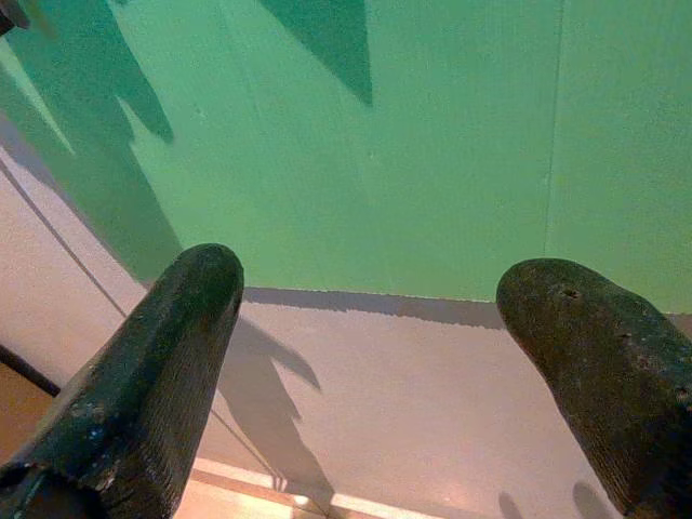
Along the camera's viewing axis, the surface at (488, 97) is 153 millimetres out.
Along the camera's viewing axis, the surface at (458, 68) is 150 millimetres out.
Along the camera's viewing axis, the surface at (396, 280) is 235 millimetres out.
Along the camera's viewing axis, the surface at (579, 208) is 170 millimetres out.
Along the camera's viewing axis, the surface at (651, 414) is 61 millimetres out.
